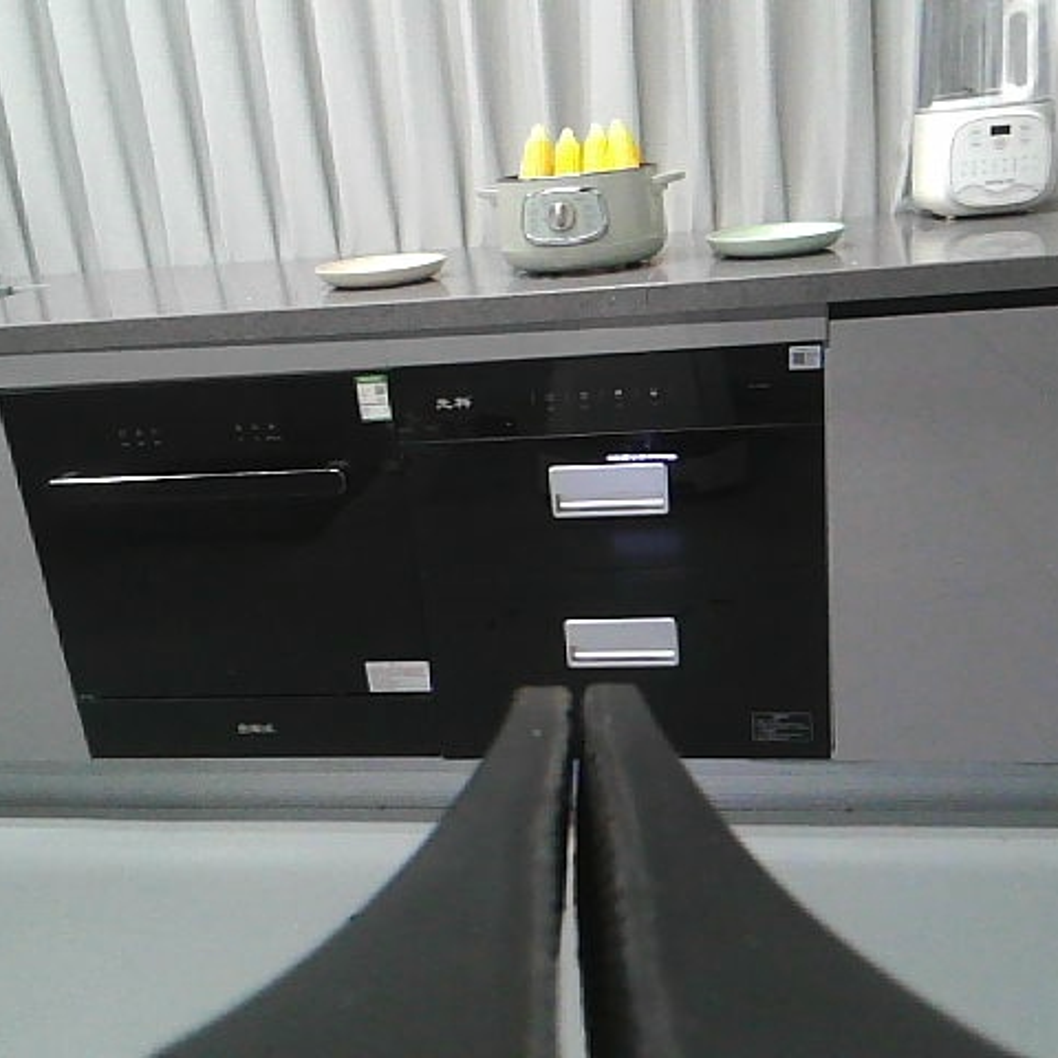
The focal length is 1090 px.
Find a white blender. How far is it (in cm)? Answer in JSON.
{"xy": [981, 122], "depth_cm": 165.4}
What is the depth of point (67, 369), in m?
1.547
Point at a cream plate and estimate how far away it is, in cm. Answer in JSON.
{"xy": [378, 270], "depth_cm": 156.9}
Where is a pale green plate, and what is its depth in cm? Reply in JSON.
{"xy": [776, 241], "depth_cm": 147.6}
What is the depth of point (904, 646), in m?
1.521
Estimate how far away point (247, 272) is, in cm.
192.6
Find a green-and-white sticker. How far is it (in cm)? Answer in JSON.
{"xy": [375, 397], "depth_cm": 150.0}
